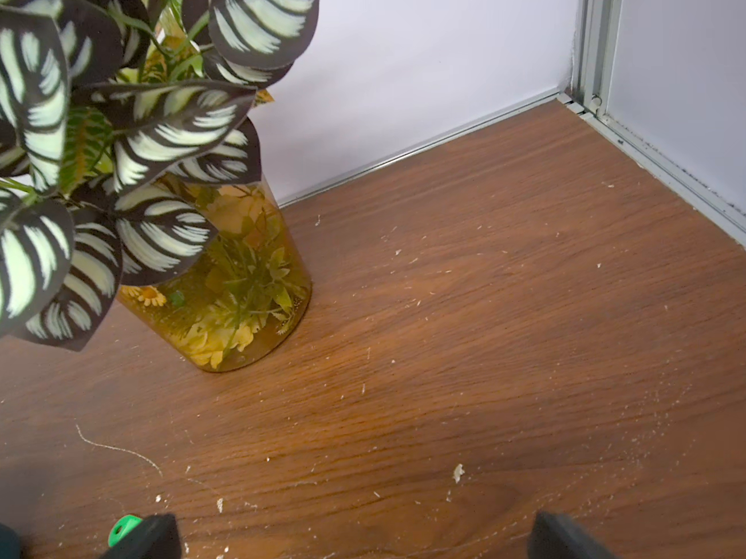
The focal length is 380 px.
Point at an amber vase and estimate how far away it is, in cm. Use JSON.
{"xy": [227, 310], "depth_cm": 31.7}
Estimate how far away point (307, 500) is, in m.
0.257
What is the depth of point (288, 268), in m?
0.347
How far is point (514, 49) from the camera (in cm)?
43.9
